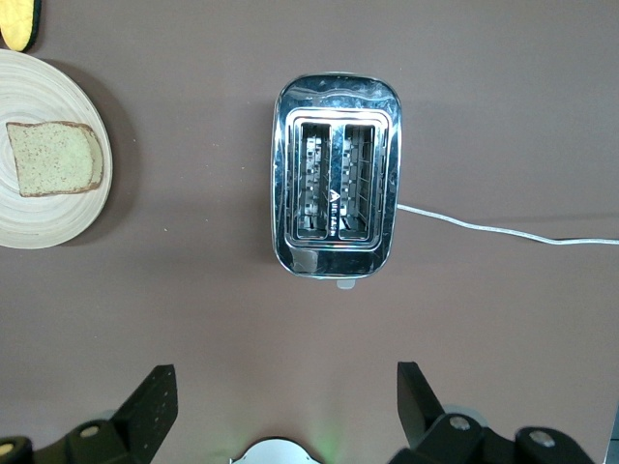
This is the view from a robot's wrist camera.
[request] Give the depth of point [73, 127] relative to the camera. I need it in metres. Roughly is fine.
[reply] 0.56m.
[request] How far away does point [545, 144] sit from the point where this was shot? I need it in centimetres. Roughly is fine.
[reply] 62cm.
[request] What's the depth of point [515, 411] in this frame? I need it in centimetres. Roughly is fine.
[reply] 73cm.
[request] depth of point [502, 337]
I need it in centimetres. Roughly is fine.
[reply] 70cm.
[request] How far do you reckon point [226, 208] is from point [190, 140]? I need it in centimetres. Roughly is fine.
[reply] 13cm.
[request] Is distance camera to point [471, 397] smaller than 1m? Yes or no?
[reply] Yes.
